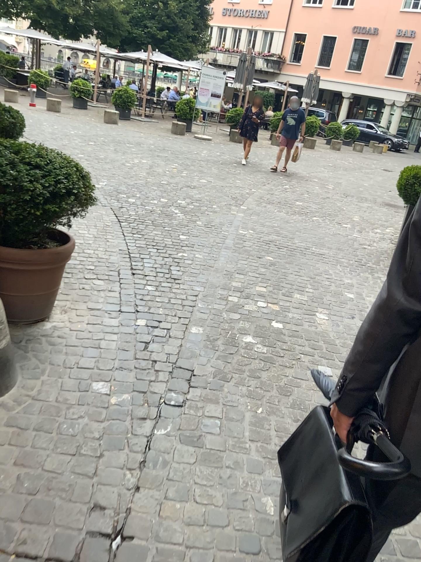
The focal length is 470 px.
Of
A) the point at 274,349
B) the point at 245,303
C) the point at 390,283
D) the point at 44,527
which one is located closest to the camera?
the point at 390,283

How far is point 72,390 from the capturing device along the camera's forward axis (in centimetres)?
221

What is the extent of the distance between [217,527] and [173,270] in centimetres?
258

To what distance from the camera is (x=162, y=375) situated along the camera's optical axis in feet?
8.13

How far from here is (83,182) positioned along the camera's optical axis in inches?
102

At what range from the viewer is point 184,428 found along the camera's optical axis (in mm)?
2102

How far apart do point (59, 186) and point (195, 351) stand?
1183mm

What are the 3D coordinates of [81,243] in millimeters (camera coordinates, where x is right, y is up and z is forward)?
(-1166, 282, 4270)

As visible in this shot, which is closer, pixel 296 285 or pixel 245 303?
pixel 245 303

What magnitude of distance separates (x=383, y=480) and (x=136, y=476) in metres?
1.17

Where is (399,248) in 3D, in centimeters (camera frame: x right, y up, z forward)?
(36, 5, 90)

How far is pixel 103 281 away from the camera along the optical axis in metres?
3.53

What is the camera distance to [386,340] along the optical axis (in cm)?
87

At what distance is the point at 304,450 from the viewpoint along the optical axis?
1.14m

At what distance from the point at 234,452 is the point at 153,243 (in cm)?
290

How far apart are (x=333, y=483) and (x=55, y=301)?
2448 millimetres

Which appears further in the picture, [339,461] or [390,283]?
[339,461]

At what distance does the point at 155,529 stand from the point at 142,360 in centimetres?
109

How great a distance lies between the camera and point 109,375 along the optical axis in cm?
239

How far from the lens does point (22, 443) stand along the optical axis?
1843mm

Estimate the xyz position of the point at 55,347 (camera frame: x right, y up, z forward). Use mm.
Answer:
(-831, -386, 2525)

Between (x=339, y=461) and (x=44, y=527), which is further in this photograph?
(x=44, y=527)

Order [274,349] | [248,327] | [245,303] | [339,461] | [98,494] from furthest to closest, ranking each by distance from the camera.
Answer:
[245,303]
[248,327]
[274,349]
[98,494]
[339,461]
